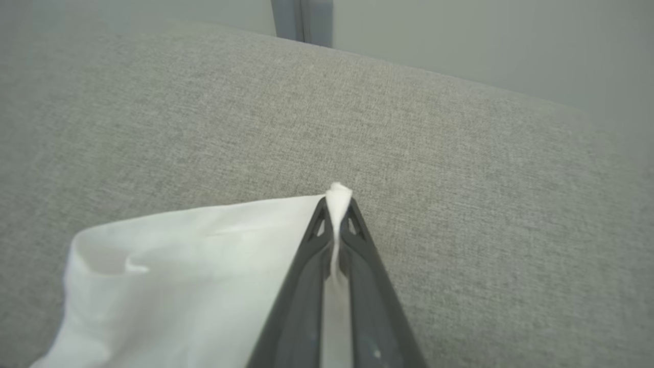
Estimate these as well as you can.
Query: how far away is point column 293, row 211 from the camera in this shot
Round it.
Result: 4 inches.
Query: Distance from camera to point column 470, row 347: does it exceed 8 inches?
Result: No.
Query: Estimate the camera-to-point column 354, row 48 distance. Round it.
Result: 18 inches.
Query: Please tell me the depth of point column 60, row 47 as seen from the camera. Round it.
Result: 6 inches.
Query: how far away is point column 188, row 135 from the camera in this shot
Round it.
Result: 5 inches.
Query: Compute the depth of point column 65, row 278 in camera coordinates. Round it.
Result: 4 inches.
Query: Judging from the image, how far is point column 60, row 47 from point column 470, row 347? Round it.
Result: 12 inches.
